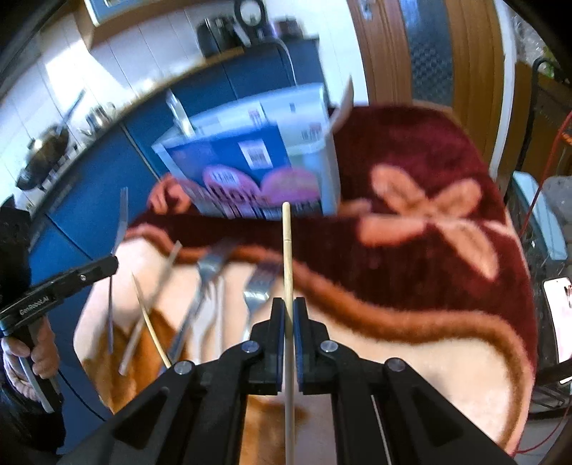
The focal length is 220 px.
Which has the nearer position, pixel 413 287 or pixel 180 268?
pixel 413 287

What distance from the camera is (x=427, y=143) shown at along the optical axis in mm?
236

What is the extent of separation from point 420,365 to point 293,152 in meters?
0.180

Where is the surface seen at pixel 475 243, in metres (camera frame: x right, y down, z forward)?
(0.167, -0.005, 0.141)

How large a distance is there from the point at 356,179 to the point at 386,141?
0.096 metres

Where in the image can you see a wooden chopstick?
(287, 250)

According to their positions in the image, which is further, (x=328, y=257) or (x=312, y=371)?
(x=328, y=257)

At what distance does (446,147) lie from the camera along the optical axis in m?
0.220

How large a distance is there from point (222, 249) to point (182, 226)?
0.338 feet

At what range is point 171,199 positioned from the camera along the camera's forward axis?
35.0 cm

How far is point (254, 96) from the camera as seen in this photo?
0.822m

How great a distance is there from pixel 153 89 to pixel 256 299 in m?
0.762

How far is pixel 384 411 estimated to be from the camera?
2.14 inches

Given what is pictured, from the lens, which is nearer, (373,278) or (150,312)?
(373,278)

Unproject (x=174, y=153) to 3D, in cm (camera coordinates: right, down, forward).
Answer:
(-10.7, -9.1, 17.5)

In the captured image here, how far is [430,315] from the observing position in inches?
5.01

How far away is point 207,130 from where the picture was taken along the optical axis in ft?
0.744

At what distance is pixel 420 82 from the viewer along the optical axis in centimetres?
78.8
